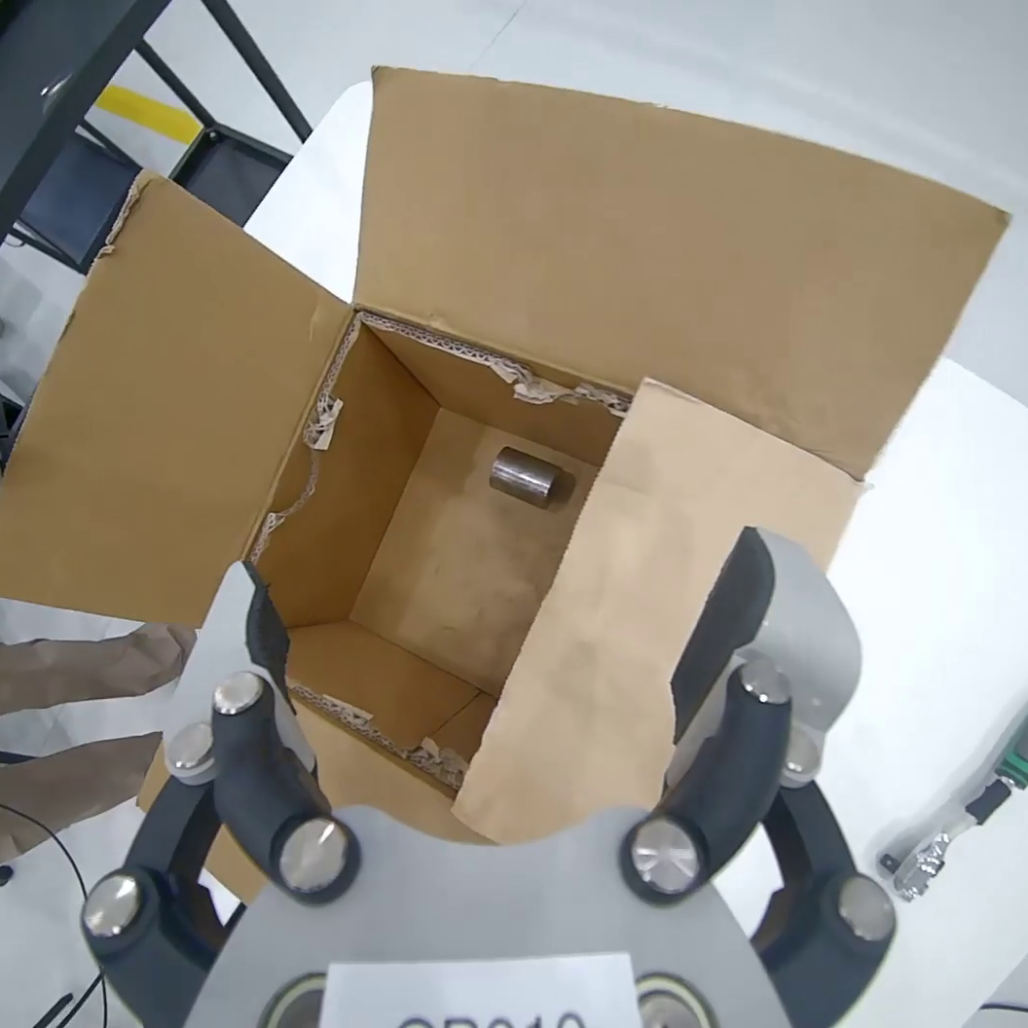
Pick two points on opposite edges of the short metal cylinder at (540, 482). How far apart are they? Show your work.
True span ≈ 7.3 cm
Opposite edges: (492, 463), (570, 495)
Apparent span = √((570 - 492)² + (495 - 463)²) = 84 px
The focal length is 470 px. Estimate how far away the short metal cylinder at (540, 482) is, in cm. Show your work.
Distance = focal length · true span / apparent span = 470 · 7.3 / 84 = 40.8 cm
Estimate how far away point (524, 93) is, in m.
0.22
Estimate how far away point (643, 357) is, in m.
0.23
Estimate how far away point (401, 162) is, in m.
0.26
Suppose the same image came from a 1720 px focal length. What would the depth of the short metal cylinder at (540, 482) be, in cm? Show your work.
Distance = focal length · true span / apparent span = 1720 · 7.3 / 84 = 149.5 cm
